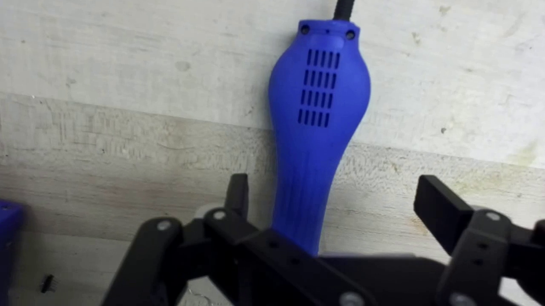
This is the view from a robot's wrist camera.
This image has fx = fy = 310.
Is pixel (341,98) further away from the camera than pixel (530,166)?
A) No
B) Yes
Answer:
A
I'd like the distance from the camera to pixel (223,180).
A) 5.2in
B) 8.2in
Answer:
B
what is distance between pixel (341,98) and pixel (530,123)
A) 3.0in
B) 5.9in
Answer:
B
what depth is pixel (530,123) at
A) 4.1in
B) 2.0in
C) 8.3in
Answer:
C
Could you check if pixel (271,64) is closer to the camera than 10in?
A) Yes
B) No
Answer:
A
